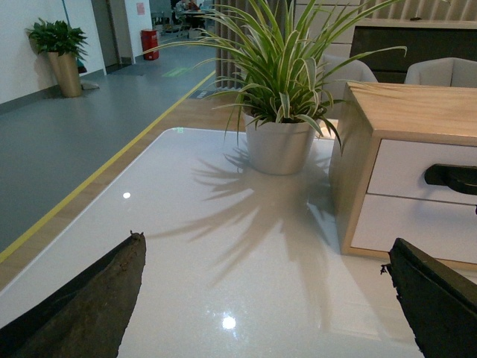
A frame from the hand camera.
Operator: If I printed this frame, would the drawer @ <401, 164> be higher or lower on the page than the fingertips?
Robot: higher
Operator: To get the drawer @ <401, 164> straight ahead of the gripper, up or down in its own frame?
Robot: down
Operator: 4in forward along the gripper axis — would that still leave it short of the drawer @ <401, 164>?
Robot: yep
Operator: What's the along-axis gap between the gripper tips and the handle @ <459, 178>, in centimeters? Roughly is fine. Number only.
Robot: 22
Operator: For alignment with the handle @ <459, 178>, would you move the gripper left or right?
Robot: right
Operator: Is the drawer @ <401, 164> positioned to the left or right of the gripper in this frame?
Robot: right
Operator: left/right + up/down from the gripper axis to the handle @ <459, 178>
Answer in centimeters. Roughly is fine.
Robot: 25 right, then 10 down
